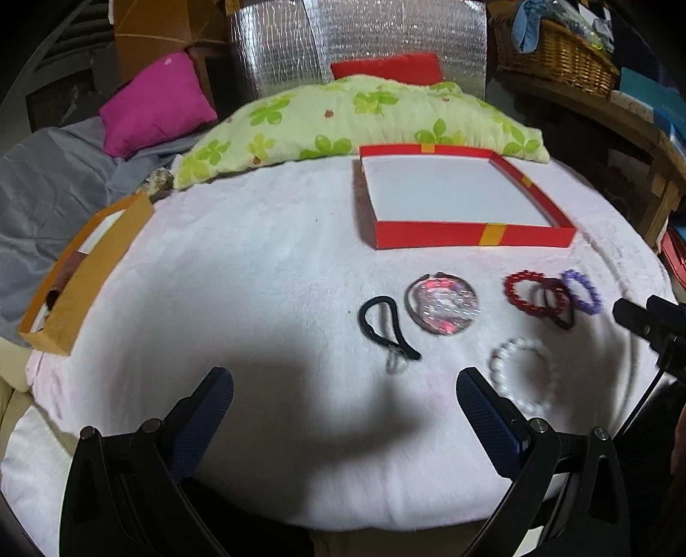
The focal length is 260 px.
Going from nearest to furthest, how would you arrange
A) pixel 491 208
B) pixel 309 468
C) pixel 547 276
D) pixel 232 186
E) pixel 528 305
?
1. pixel 309 468
2. pixel 528 305
3. pixel 547 276
4. pixel 491 208
5. pixel 232 186

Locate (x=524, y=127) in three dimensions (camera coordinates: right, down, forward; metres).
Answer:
(0.446, -0.410, 0.430)

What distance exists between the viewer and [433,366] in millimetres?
183

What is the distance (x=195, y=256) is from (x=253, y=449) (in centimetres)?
24.7

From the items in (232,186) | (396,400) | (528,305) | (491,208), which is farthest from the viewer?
(232,186)

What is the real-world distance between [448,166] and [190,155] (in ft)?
1.824

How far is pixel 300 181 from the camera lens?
403mm

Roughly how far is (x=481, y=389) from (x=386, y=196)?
294 millimetres

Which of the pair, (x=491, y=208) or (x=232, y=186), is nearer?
(x=491, y=208)

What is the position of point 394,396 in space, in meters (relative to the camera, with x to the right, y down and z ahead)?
(0.037, 0.073, 0.174)

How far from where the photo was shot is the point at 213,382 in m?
0.090

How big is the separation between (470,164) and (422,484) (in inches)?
18.90

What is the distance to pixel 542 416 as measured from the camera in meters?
0.143

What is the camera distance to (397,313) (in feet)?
0.697

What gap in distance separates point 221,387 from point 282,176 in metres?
0.423

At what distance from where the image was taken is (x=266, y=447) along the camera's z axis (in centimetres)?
15.7

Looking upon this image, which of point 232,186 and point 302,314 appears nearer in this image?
point 302,314

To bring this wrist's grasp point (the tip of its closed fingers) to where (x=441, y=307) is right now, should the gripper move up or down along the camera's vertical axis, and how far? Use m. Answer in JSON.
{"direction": "up", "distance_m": 0.023}

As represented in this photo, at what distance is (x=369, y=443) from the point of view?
0.156 meters

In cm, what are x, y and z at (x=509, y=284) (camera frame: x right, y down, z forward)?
(15.7, -0.9, 21.2)

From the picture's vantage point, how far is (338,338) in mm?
206

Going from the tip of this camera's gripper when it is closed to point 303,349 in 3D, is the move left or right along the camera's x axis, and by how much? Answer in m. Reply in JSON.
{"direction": "left", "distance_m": 0.031}

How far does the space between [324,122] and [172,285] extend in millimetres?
406

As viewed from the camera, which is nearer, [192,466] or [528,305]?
[192,466]

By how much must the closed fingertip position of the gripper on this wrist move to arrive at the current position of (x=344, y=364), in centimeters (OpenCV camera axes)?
(0.2, 1.8, 6.2)

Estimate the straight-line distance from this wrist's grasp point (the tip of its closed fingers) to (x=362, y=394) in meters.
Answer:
0.062

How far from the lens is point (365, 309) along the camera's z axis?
21.7cm
